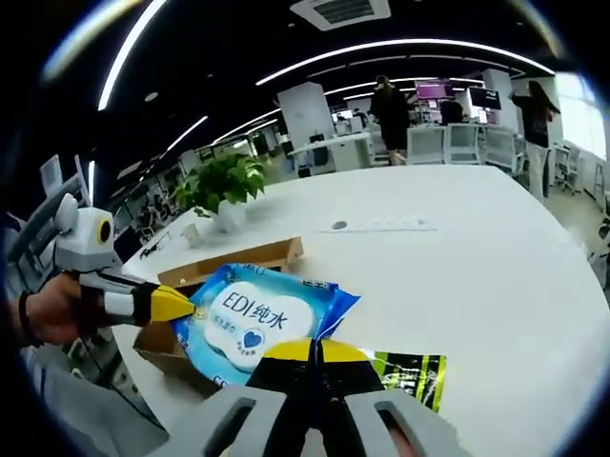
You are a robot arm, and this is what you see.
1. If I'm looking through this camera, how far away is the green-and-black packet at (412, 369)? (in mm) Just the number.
185
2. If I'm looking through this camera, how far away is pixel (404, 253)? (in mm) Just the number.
368
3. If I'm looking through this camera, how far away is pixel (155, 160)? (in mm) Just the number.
4282
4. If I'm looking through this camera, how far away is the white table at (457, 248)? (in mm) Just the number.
328
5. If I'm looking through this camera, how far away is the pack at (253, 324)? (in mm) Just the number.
143
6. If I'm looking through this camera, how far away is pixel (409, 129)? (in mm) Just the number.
1498
